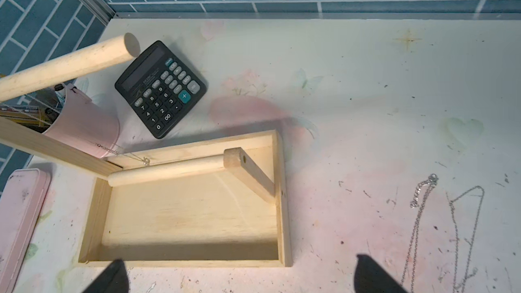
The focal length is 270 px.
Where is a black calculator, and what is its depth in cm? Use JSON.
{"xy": [161, 87], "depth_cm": 49.0}
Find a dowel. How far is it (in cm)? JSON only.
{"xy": [106, 53], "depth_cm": 20.0}
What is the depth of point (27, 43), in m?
0.595
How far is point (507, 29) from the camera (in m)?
0.346
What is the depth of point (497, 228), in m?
0.273
